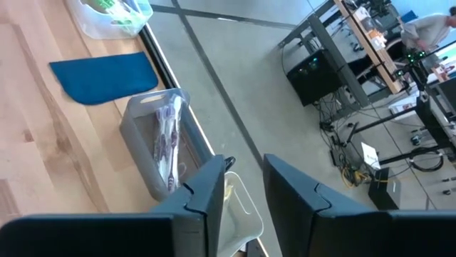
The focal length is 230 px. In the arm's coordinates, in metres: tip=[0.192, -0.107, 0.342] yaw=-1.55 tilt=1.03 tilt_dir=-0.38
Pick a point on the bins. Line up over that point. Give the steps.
Bins: pixel (146, 153)
Spot straight below the gripper: (107, 237)
Gap right in the picture ≈ 0.023 m
Gap up in the picture ≈ 0.131 m
Picture right, in the arm's axes = (cos(yaw), sin(yaw)) = (cos(-1.55), sin(-1.55)) = (0.021, -1.000)
Picture up, in the arm's axes = (-sin(yaw), cos(yaw)) = (1.000, 0.021)
Move = gap right · picture right + gap up · picture up = 0.023 · (0.021, -1.000) + 0.131 · (1.000, 0.021) = (0.131, -0.020) m
New position = tip + move = (0.192, -0.107) + (0.131, -0.020) = (0.323, -0.127) m
Length of the move = √(0.131² + (-0.020)²) = 0.133 m
Already lined up (within 0.02 m)? 0.133 ≥ 0.02, so no
